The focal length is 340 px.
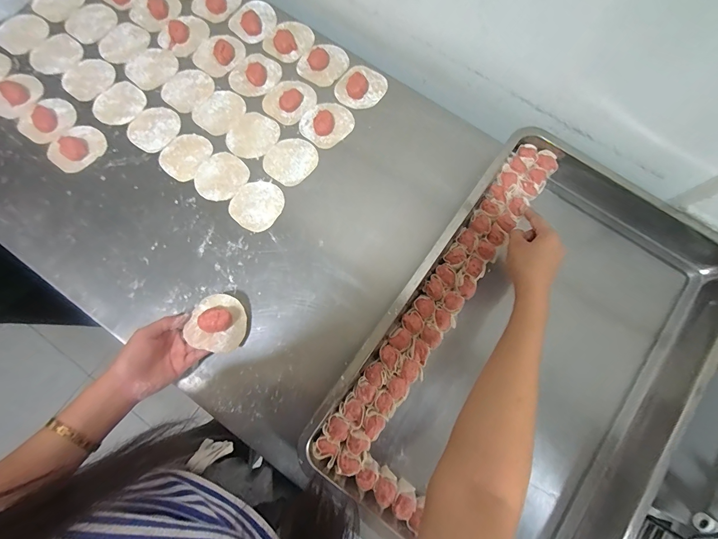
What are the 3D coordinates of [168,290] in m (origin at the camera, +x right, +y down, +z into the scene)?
(-0.290, 0.031, 0.524)

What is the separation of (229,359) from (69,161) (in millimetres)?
432

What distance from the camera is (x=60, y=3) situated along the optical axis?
2.084ft

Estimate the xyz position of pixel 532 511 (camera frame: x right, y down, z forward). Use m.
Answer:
(0.230, 0.319, 0.454)

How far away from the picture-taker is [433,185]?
1.864 feet

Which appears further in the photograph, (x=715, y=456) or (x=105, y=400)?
(x=715, y=456)

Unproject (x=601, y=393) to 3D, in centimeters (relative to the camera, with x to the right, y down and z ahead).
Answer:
(34.7, 17.8, 49.3)

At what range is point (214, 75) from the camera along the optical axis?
1.991ft

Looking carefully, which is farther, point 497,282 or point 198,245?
point 497,282

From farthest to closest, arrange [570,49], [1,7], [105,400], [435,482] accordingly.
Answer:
[1,7] → [570,49] → [105,400] → [435,482]

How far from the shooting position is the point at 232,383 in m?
0.49

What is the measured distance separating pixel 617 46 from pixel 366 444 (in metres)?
0.62

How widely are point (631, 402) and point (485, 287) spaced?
0.841 ft

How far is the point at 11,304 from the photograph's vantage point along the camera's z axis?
79.2 centimetres

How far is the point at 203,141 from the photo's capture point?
0.58 metres

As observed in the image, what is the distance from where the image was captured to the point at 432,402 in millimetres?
488

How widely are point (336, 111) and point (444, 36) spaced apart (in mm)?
201

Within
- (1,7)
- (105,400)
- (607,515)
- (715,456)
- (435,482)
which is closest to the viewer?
(435,482)

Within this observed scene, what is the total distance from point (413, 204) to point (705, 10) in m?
0.41

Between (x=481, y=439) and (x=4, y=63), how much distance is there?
96.9cm

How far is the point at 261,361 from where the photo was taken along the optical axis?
0.50 meters

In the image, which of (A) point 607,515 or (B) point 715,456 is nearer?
(A) point 607,515

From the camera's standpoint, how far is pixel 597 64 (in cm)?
47.9
